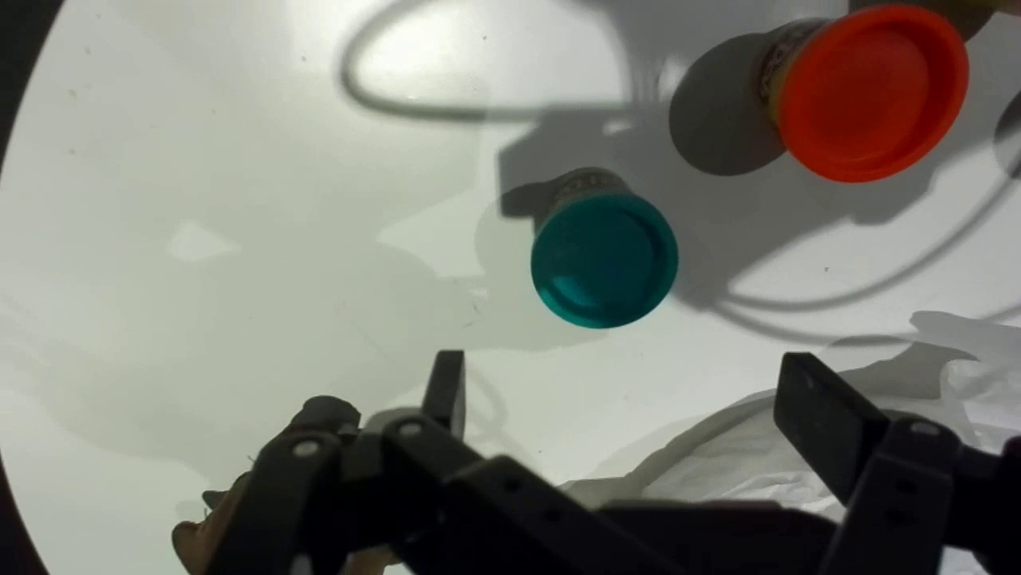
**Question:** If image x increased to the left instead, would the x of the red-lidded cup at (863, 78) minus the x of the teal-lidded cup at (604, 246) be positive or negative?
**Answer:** negative

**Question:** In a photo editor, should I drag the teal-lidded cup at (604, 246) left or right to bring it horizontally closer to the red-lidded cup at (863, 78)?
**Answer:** right

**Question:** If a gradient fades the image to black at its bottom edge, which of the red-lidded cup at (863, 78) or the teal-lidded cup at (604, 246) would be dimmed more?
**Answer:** the teal-lidded cup

